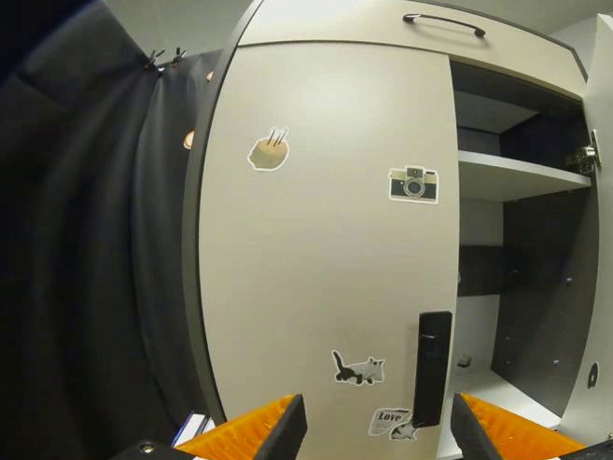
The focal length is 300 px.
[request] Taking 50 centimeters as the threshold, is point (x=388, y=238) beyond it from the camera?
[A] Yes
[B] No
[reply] [B] No
